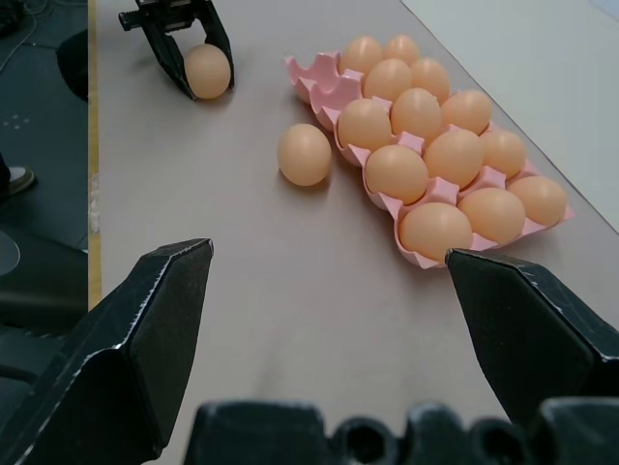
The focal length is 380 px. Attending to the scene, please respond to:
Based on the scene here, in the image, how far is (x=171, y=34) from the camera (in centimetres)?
38.6

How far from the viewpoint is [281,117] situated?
0.324 m

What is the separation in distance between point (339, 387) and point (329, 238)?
0.094 m

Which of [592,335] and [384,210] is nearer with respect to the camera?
[592,335]

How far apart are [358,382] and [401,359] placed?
2.7 cm

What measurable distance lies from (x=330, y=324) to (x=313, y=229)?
67 mm

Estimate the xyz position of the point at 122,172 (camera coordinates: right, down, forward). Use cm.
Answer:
(-12.7, -4.1, 26.4)

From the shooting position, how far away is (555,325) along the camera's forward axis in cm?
6.3

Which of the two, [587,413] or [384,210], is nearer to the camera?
[587,413]

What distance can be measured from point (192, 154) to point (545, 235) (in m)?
0.263

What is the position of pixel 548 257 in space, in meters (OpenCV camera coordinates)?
(0.166, 0.017, 0.259)

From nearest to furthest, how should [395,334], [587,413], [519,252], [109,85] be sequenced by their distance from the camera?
[587,413]
[395,334]
[519,252]
[109,85]

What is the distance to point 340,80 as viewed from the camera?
0.318m

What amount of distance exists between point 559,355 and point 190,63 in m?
0.319

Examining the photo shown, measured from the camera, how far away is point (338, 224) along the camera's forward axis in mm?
257

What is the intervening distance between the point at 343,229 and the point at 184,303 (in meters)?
0.185

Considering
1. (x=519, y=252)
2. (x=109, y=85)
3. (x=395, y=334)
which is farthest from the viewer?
(x=109, y=85)

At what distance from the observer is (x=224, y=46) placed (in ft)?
1.101

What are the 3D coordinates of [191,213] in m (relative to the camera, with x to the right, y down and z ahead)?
(-0.074, -0.012, 0.247)

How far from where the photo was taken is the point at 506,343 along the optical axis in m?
0.076

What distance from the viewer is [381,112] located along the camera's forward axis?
269 mm

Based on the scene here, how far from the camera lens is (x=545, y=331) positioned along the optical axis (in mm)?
65

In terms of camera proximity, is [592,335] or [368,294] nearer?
[592,335]
